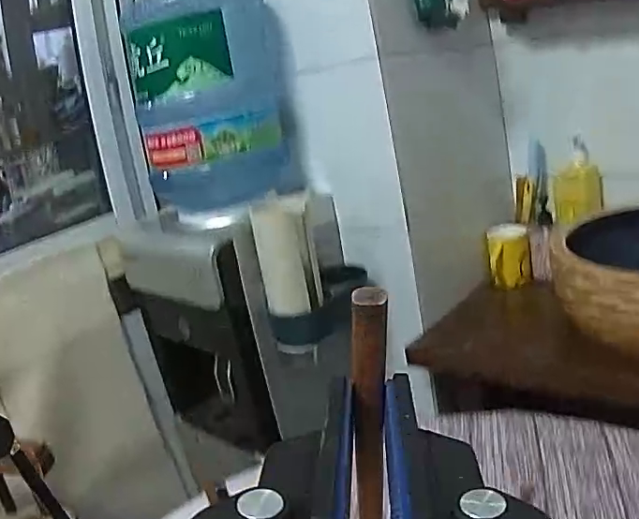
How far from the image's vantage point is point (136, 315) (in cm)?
114.6

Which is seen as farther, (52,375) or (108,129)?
(108,129)

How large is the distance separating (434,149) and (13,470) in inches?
36.08

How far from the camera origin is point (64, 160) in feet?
3.58

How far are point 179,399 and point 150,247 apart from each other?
0.36 meters

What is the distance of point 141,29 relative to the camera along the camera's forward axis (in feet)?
2.84

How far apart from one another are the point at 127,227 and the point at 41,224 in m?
0.18

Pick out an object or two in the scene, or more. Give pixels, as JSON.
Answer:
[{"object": "brown wooden chopstick", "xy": [367, 484]}]

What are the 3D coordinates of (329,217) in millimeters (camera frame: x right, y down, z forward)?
(18, -77, 1063)

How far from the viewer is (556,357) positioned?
81.9cm

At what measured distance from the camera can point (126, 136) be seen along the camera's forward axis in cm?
113.3

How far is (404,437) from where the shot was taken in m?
0.10

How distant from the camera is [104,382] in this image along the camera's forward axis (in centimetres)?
109.9

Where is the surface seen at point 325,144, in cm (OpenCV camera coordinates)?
(1.0, -20.6, 102.2)

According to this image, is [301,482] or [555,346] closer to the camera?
[301,482]

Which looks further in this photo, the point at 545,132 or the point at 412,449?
the point at 545,132

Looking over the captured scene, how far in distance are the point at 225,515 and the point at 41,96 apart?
117.4 cm

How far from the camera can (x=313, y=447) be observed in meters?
0.10
